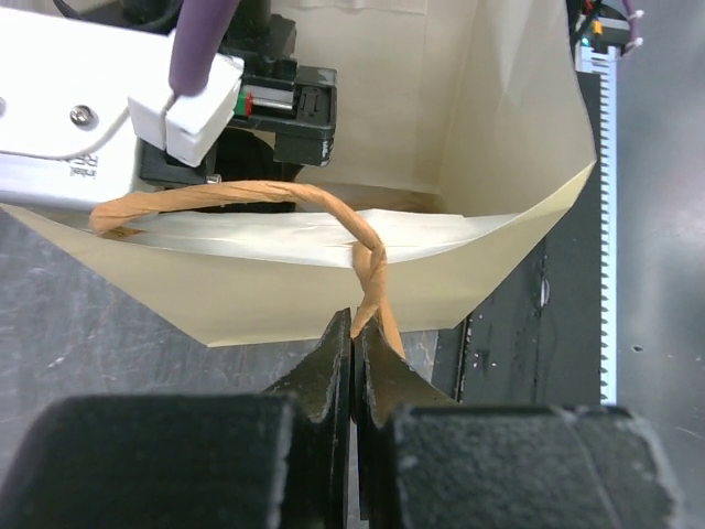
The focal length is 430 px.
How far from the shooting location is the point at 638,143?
1.452 feet

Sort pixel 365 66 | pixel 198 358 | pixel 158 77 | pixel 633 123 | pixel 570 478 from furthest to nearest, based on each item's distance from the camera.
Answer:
pixel 633 123, pixel 198 358, pixel 365 66, pixel 158 77, pixel 570 478

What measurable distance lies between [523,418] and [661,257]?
0.456m

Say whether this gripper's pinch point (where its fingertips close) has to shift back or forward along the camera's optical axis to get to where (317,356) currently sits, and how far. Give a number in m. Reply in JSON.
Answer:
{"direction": "back", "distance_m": 0.046}

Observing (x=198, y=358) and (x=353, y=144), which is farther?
(x=198, y=358)

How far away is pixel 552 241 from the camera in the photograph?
15.91 inches

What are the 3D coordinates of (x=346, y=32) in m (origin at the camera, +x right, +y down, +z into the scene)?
(-0.006, -0.120, 0.221)

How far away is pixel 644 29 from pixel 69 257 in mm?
666

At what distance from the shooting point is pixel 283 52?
0.168 metres

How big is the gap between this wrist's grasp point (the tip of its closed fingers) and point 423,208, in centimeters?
23.9

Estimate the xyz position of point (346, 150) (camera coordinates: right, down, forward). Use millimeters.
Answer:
(-9, -84, 315)

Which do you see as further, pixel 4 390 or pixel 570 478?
pixel 4 390

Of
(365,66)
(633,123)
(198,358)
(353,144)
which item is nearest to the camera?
(365,66)

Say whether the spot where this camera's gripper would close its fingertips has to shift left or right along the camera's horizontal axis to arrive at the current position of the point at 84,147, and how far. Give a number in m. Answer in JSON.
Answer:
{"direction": "left", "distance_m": 0.063}

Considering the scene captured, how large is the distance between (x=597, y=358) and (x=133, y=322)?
40.5 cm

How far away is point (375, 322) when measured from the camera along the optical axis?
5.16 inches

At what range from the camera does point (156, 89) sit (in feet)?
0.282

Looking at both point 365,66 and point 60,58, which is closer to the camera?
point 60,58

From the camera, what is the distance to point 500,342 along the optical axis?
373 mm

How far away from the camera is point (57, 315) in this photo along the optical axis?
0.381 m

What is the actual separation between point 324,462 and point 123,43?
0.342ft

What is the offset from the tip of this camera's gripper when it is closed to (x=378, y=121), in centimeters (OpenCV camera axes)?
(1.5, -11.5, 13.8)

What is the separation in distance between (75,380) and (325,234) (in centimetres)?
34.0

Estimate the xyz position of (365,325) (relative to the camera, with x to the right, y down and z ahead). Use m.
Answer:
(0.002, 0.018, 0.129)

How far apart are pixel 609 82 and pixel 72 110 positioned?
533 mm

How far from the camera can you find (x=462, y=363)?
1.209 feet

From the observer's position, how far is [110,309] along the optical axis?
38.3 centimetres
